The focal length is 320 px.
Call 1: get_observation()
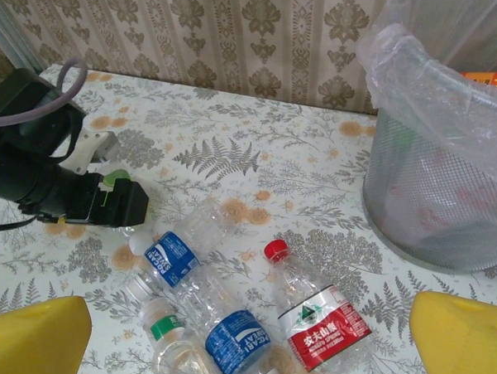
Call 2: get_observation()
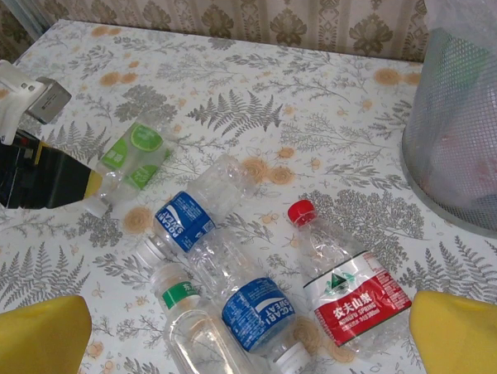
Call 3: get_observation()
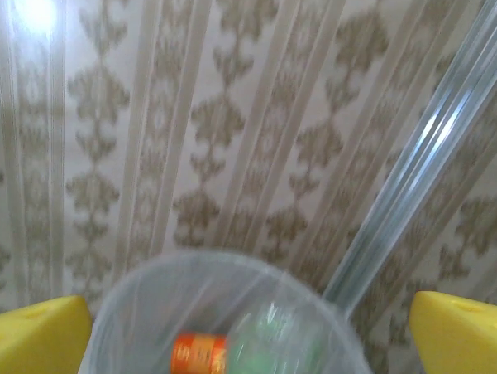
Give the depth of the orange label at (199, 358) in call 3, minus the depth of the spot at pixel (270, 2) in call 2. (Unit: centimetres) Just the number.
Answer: -14.1
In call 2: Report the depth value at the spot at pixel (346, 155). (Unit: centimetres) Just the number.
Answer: 44.7
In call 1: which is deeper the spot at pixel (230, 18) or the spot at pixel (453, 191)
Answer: spot at pixel (230, 18)
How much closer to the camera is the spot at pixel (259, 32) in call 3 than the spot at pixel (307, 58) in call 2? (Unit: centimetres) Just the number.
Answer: 20.2
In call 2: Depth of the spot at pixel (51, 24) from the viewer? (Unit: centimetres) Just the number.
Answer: 79.6
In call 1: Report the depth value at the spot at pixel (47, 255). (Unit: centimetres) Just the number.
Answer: 49.4
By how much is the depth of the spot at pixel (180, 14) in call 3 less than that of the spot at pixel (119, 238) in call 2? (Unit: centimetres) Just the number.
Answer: 9.7
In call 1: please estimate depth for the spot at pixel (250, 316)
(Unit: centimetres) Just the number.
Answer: 36.9
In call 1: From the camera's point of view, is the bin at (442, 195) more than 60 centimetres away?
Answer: No
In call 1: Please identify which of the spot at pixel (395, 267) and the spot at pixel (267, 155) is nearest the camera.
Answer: spot at pixel (395, 267)
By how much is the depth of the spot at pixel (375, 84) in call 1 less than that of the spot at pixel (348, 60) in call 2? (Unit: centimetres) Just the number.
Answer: 26.4
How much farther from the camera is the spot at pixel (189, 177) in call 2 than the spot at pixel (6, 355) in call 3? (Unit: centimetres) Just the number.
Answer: 40.7
